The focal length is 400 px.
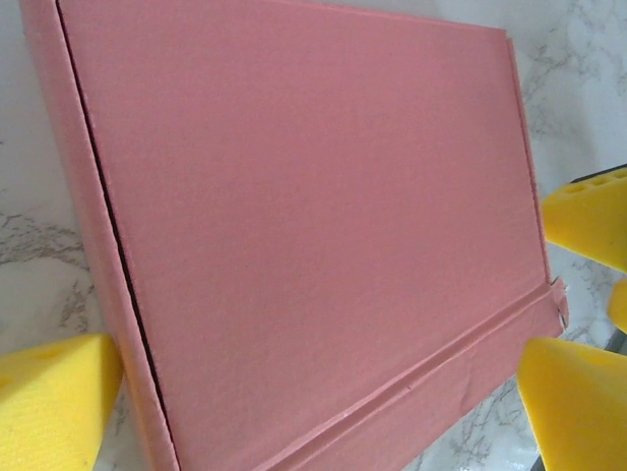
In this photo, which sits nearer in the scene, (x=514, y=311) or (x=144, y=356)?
(x=144, y=356)

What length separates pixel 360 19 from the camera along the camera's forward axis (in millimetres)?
137

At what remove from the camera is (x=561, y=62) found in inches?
11.61

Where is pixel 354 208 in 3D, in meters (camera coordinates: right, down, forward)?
(0.013, -0.009, 0.131)

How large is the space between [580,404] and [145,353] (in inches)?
3.63

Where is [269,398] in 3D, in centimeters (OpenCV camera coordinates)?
(-1.2, 4.5, 11.1)

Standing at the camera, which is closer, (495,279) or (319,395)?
(319,395)

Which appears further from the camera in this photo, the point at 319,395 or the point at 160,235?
the point at 319,395

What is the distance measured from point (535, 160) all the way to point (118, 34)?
0.845 ft

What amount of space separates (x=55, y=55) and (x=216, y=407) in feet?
0.300

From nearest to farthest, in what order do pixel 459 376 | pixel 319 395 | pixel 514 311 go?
1. pixel 319 395
2. pixel 459 376
3. pixel 514 311

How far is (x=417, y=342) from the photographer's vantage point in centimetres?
14.3

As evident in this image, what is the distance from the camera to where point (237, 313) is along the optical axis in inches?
4.20

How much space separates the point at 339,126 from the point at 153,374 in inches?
3.56

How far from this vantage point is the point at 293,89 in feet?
0.396

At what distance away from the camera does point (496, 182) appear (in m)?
0.176

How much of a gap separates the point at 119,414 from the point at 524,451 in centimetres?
23.7

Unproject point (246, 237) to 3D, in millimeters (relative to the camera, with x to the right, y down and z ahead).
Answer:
(-18, 1, 109)

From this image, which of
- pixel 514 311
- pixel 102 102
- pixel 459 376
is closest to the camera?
pixel 102 102

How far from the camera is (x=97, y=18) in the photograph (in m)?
0.091

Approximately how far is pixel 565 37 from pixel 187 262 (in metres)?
0.343

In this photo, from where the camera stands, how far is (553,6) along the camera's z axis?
0.291 m

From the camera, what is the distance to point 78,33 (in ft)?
0.291
